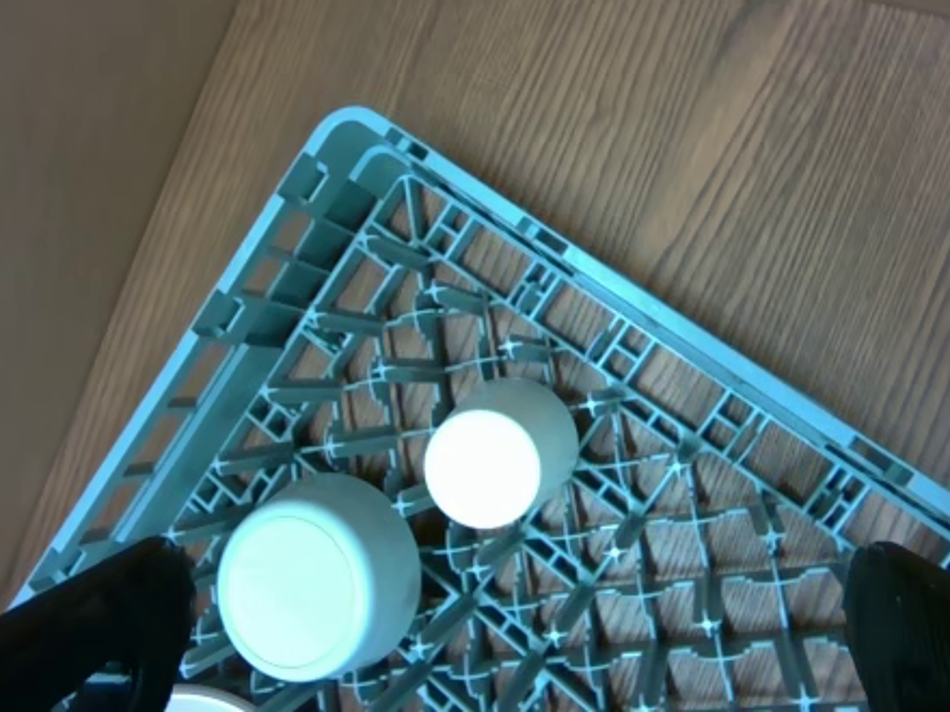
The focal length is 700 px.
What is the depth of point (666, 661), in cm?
41.1
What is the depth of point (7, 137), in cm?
43.3
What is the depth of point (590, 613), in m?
0.429
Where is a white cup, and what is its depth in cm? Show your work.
Location: (506, 443)
Endpoints: (459, 403), (540, 504)
Size in pixels = sqrt((540 - 459)**2 + (504 - 403)**2) = 129 px
True size ~ 6.2 cm
Depth = focal length * true size / size in pixels = 700 * 6.2 / 129 = 33.6 cm
